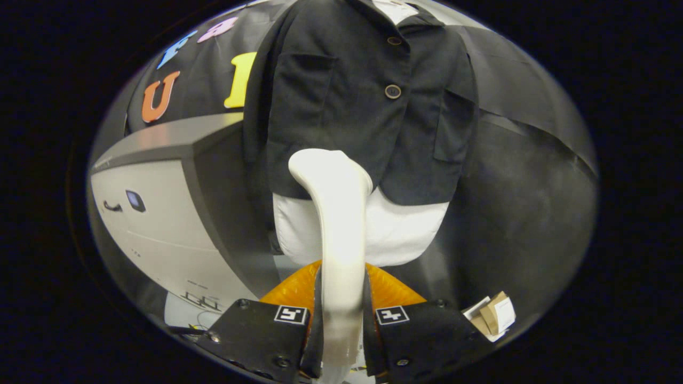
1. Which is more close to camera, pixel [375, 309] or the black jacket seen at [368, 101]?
Pixel [375, 309]
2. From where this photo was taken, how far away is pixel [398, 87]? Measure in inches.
Around 6.9 in
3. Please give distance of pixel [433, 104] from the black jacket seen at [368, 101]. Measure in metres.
Around 0.103 m
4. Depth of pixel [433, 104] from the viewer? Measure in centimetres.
Around 19.4 cm
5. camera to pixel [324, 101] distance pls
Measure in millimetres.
Around 177 mm
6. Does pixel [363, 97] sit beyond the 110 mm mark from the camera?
Yes
